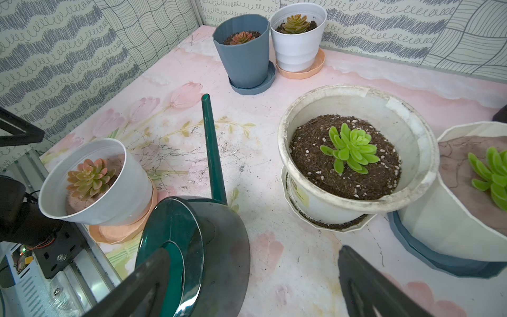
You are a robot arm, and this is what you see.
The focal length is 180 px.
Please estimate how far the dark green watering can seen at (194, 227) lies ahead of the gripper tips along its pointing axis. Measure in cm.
Around 6.3 cm

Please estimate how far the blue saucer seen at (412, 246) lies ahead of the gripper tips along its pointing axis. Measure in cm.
Around 11.6 cm

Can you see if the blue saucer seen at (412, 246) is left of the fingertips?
No

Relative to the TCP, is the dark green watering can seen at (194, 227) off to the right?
No

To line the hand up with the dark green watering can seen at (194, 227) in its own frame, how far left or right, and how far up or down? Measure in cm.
Left: 5.7 cm, down: 4.9 cm

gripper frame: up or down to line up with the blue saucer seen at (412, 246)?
Down

